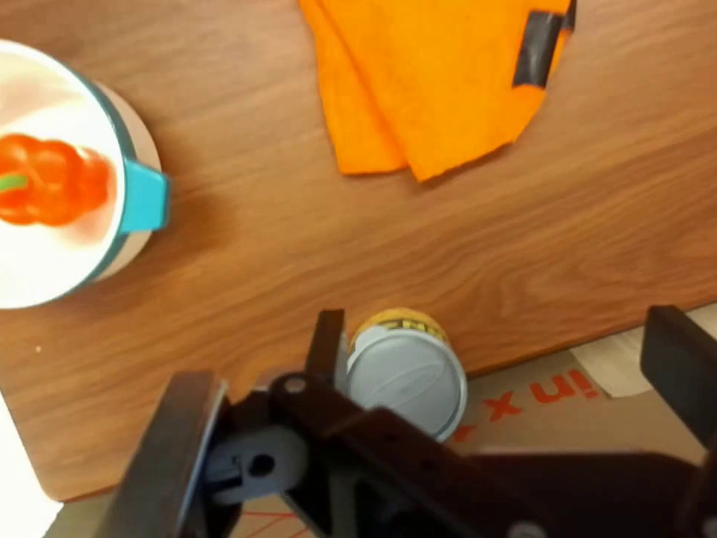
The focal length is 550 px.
### What is the distance between the camera and pixel (x=54, y=190)? No need to be exact. Tell me briefly.
Pixel (x=54, y=190) lies at roughly 28 centimetres from the camera.

### How far would I have to move to get from pixel (x=635, y=222) to pixel (x=57, y=352) in a straight line? No need to be exact. Tell me briefly.
As the crow flies, pixel (x=635, y=222) to pixel (x=57, y=352) is 36 centimetres.

### Let me know whether pixel (x=4, y=285) is farther from the camera than 20 centimetres. (Y/N)
Y.

### Depth to pixel (x=382, y=422), please. No need to be exact. Tell me briefly.
The photo places pixel (x=382, y=422) at a depth of 9 centimetres.

### In this picture, how far from the camera is pixel (x=300, y=258)? No need to be exact. Tell me briefly.
The distance from the camera to pixel (x=300, y=258) is 33 centimetres.

